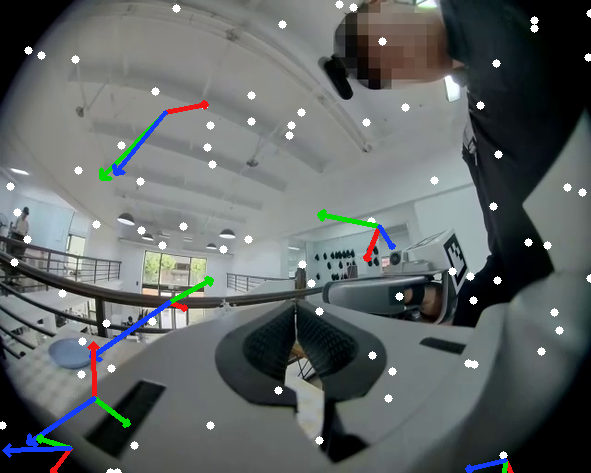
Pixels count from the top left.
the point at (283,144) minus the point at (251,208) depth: -253 centimeters
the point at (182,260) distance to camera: 607 centimeters
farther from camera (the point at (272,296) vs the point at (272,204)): The point at (272,204)
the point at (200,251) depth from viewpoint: 622 centimeters
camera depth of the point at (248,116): 197 centimeters
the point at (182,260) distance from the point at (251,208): 491 centimeters
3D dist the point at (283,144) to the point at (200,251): 637 centimeters
